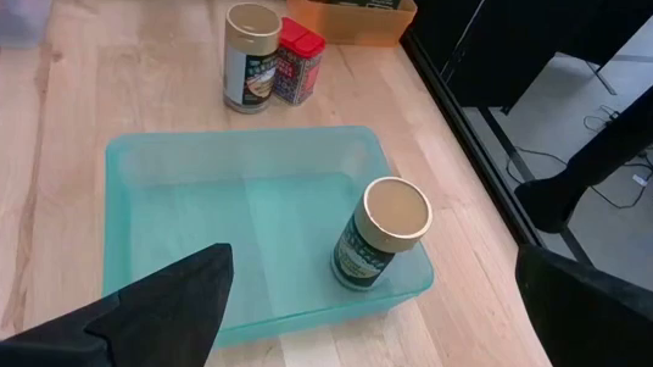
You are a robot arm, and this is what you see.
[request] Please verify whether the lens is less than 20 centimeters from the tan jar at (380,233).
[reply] no
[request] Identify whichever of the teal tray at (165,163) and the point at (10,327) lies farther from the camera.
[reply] teal tray at (165,163)
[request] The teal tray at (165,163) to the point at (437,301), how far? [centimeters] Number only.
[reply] 29.9
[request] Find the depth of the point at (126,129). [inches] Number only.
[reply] 16.9
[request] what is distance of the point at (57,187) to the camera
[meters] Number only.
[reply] 0.374
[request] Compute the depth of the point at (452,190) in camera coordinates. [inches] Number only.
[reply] 19.2
